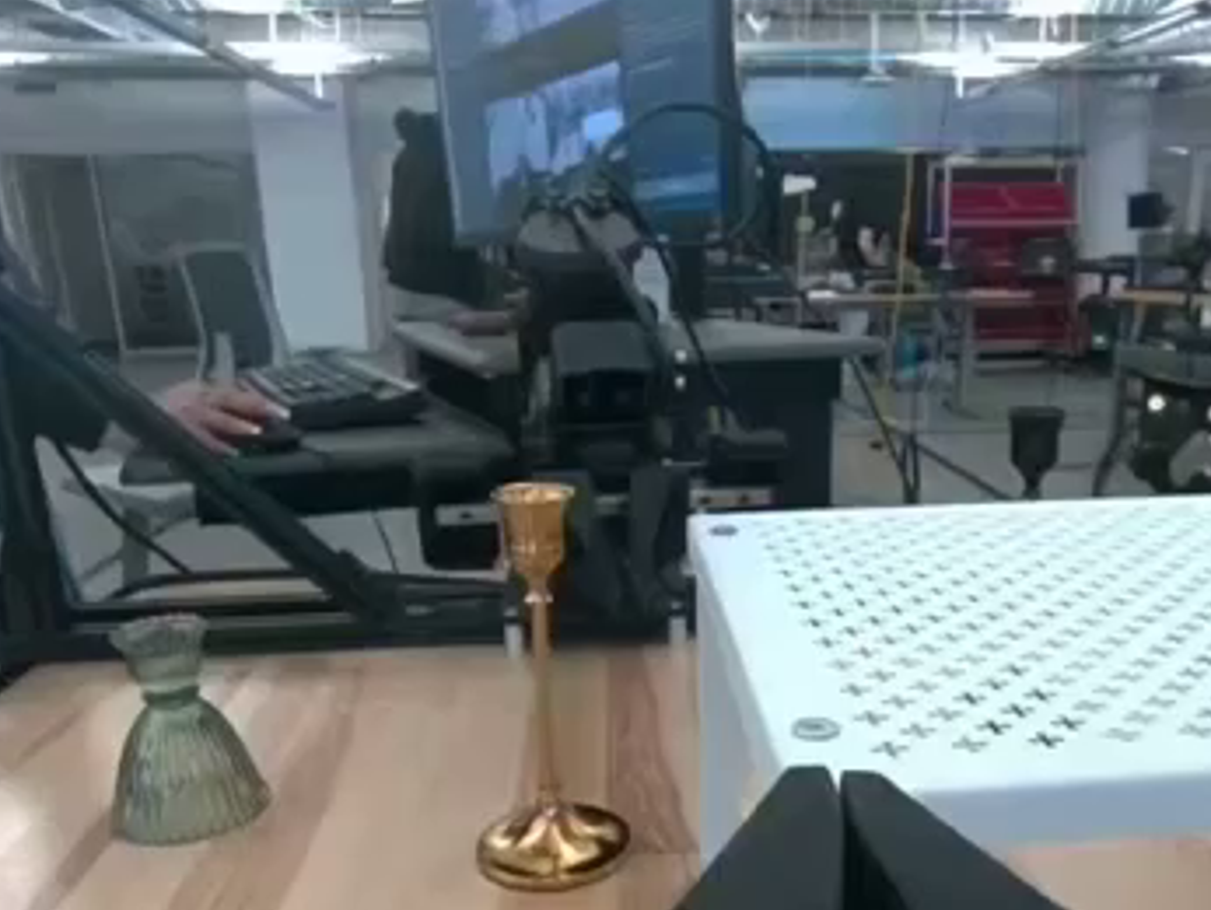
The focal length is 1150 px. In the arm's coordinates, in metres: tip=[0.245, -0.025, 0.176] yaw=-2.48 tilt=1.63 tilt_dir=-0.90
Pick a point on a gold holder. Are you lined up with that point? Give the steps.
Gold holder: pixel (554, 845)
Where the gripper would land if it went straight down: below the picture
Gap right in the picture ≈ -0.089 m
Gap up in the picture ≈ 0.335 m
Picture right, in the arm's axes = (cos(yaw), sin(yaw)) = (cos(-2.48), sin(-2.48)) = (-0.789, -0.614)
Picture up, in the arm's axes = (-sin(yaw), cos(yaw)) = (0.614, -0.789)
Move = gap right * picture right + gap up * picture up = -0.089 * (-0.789, -0.614) + 0.335 * (0.614, -0.789) = (0.276, -0.210) m
Goal = tip + move = (0.245, -0.025) + (0.276, -0.210) = (0.521, -0.235) m
Distance to move = sqrt(0.276^2 + (-0.210)^2) = 0.347 m
Lined up (within 0.02 m)? 0.347 >= 0.02, so no
